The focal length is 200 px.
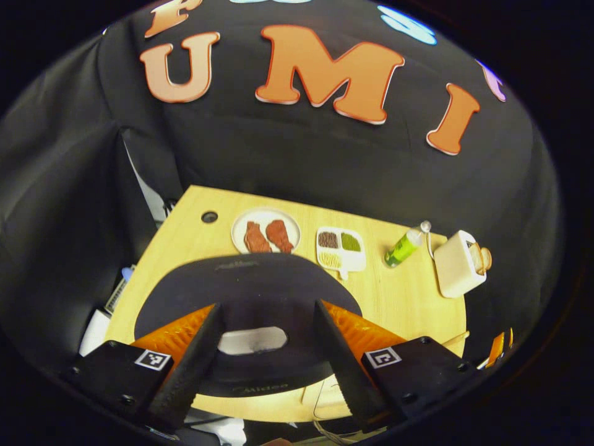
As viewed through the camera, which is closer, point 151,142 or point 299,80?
point 299,80

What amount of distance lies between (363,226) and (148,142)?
39.52 inches

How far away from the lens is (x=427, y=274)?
58.7 centimetres

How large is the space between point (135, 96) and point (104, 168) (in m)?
0.379

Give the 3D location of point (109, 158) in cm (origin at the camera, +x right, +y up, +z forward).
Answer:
(-78.4, 33.2, 51.7)

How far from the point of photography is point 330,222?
0.684 metres

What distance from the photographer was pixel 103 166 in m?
0.491

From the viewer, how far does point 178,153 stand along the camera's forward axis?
64.8 cm

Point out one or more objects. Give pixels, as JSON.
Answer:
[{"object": "dark lid", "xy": [252, 279]}]

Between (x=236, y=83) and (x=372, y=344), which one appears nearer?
(x=372, y=344)

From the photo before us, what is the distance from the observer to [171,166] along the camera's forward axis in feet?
2.573

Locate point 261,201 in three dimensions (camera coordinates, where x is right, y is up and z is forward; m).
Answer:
(-0.128, 0.089, 0.705)

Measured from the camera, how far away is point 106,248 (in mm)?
615

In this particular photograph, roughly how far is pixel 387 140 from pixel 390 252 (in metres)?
0.367

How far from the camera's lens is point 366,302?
1.584 feet

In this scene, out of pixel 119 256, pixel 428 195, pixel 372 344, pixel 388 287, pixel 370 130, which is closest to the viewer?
pixel 372 344

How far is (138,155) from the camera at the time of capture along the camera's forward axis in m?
0.669

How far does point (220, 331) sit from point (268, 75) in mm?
600
